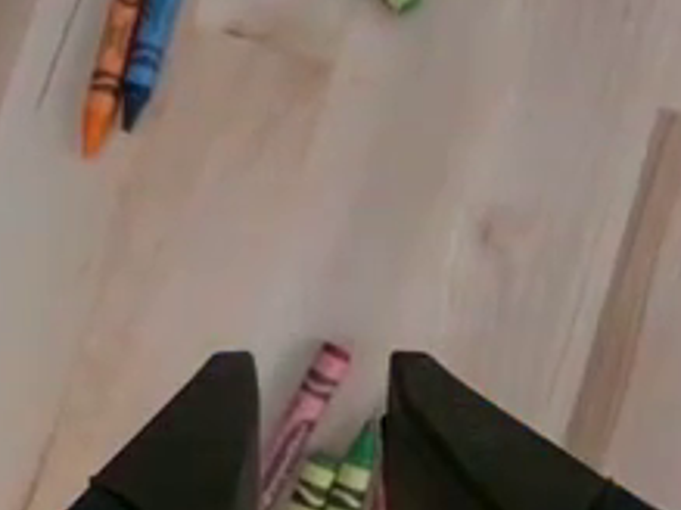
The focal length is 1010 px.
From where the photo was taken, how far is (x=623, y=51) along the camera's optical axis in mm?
283

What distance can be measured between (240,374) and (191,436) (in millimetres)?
18

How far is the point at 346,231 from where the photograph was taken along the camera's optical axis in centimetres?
27.9

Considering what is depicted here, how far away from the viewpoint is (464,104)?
28.2 cm

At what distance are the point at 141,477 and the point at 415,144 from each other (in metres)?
0.215

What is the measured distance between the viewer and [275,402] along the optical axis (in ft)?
0.899

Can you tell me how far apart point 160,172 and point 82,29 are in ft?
0.159

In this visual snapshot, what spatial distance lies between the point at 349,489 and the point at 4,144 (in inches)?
5.36

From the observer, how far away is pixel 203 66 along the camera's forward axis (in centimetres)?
28.4

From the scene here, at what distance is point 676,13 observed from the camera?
0.932 feet

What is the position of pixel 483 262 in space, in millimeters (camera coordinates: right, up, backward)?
(38, -2, -278)

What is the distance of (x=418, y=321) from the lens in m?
0.276

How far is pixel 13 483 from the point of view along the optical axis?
0.273 meters

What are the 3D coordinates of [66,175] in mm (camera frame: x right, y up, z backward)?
(-78, 23, -281)

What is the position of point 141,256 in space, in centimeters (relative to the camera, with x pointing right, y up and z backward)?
(-5.6, 0.0, -27.9)

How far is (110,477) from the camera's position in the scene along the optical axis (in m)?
0.075

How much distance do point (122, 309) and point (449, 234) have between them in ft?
0.302

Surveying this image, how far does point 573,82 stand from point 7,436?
18.4 cm
